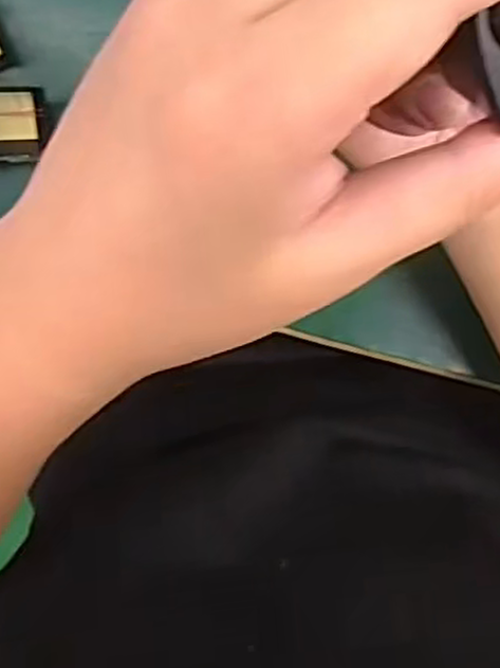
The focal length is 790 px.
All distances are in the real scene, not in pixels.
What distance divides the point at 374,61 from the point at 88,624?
203mm

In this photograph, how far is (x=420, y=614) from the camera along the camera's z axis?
27.7 centimetres

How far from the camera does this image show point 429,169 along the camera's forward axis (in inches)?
6.82

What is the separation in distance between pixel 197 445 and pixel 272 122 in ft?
0.793

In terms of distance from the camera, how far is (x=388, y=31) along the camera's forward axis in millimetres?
133

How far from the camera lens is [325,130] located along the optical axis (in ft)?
0.468

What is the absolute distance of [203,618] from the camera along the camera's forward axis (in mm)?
278

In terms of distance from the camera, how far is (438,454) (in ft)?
1.192

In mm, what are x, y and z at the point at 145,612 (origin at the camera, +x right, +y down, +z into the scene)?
(-35, 93, 274)

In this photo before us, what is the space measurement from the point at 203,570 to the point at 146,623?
3.6cm

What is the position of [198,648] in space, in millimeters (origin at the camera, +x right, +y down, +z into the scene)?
(-16, 102, 266)

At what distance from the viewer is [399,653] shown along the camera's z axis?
0.262 metres

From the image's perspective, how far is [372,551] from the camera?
12.31 inches

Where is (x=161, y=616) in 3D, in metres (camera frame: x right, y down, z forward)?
(-0.029, 0.095, 0.274)

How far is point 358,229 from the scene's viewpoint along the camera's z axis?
6.95 inches
